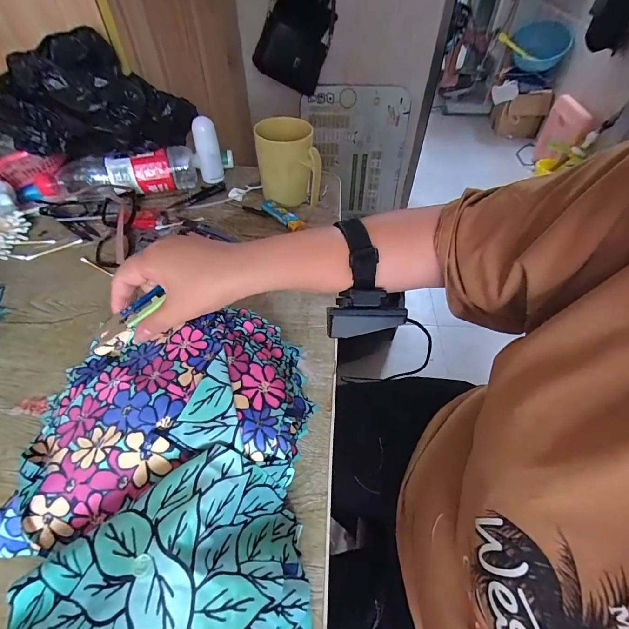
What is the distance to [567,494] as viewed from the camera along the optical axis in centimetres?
17.0

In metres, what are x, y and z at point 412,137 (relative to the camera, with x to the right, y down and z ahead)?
(0.383, -0.691, 1.363)

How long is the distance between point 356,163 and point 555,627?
1.44 m

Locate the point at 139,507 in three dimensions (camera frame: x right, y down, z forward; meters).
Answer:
(-0.108, 0.119, 0.215)

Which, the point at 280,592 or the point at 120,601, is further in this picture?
the point at 280,592

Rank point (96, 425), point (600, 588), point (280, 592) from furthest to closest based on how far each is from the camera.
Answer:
1. point (96, 425)
2. point (280, 592)
3. point (600, 588)

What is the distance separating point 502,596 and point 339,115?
1.39 meters

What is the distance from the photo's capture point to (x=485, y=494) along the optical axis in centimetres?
21.1

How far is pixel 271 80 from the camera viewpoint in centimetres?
113.0

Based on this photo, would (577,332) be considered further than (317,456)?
No

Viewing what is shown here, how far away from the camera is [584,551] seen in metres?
0.16

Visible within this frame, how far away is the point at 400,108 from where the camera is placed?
4.136 ft

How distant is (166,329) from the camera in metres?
0.29

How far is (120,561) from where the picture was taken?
0.634 ft

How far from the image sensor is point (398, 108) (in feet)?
4.13

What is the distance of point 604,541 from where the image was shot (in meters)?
0.16

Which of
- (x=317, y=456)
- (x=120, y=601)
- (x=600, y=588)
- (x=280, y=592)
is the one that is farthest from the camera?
(x=317, y=456)

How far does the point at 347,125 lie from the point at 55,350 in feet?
4.13

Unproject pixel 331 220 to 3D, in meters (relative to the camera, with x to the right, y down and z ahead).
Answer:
(0.026, -0.146, 0.541)

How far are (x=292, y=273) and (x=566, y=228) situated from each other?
0.609 feet

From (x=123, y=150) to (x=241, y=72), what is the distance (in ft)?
2.60

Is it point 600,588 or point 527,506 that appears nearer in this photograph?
point 600,588

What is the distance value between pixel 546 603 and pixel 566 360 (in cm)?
12.0
